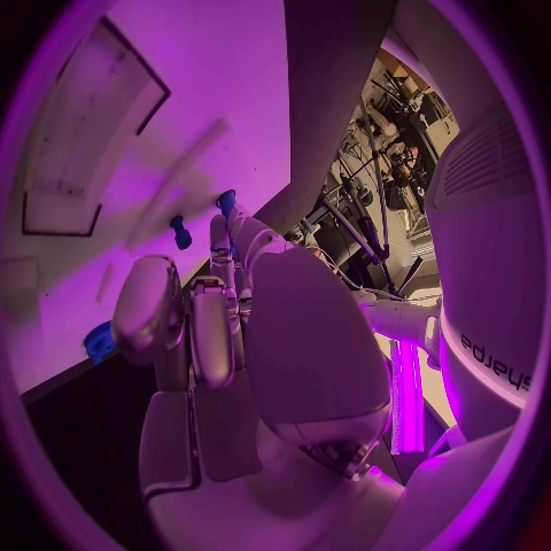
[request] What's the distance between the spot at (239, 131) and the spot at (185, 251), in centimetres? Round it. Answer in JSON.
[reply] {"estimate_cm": 13}
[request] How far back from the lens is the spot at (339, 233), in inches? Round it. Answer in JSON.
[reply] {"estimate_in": 57}
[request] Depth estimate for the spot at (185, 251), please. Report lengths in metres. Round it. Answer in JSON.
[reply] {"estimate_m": 0.17}
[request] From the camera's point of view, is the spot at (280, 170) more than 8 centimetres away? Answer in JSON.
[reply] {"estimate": true}
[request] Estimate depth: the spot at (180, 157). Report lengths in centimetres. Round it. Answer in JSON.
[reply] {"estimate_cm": 7}
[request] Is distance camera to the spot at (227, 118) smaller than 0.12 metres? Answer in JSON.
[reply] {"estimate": true}
